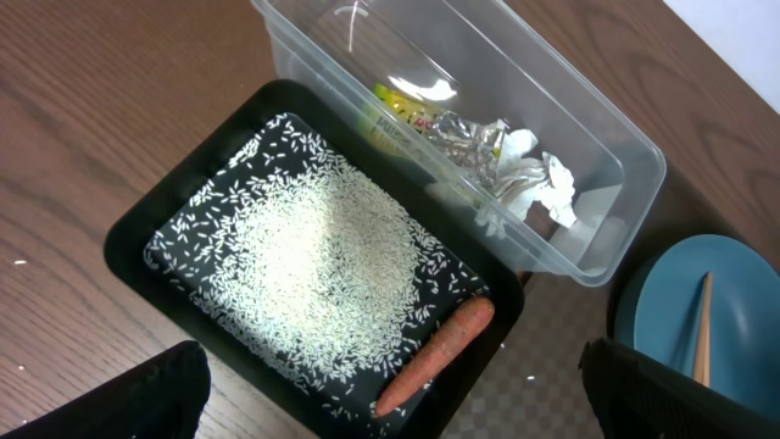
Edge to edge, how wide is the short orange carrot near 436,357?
Measured across, the short orange carrot near 436,357 comes to 0.9 inches.
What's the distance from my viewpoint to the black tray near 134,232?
In this image, the depth of the black tray near 134,232 is roughly 11.0 inches.
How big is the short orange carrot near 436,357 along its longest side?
Measured end to end, the short orange carrot near 436,357 is approximately 5.0 inches.
